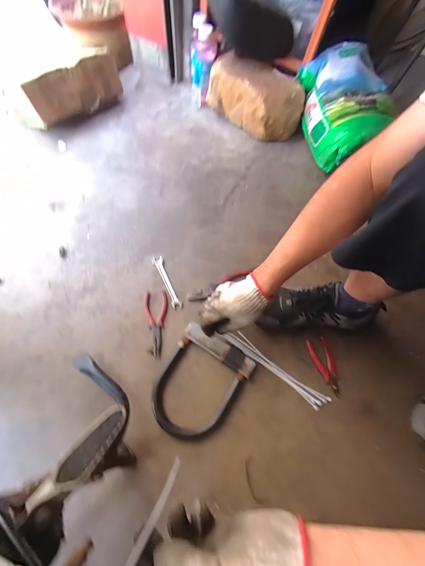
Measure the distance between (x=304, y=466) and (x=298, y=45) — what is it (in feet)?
4.36

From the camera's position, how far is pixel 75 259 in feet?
1.98

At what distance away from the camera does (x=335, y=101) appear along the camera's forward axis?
711 mm

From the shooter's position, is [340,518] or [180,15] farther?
[180,15]

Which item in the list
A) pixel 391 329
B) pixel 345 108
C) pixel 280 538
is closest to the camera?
pixel 280 538

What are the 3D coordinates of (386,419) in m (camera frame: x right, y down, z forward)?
(0.373, 0.294, 0.512)

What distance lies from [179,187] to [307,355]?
0.59 metres

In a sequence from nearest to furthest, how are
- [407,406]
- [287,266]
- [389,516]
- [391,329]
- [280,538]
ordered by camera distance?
[280,538]
[287,266]
[389,516]
[407,406]
[391,329]

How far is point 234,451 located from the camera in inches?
17.76

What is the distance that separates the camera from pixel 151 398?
491 millimetres

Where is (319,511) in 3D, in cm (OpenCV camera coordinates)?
(19.1, 40.8, 42.5)

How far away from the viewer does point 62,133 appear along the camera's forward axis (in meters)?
0.78

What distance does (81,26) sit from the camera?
0.92 m

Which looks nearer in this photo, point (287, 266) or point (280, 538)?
point (280, 538)

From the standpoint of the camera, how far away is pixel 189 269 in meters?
0.59

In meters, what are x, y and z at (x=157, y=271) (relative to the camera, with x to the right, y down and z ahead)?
(-0.139, -0.028, 0.602)

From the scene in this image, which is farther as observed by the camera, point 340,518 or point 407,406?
point 407,406

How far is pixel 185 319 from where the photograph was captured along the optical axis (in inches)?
21.60

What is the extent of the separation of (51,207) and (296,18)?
3.311 feet

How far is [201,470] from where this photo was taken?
1.445ft

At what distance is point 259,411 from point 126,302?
1.231 feet

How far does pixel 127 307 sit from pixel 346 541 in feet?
1.64

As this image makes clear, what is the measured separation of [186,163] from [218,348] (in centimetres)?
59.5
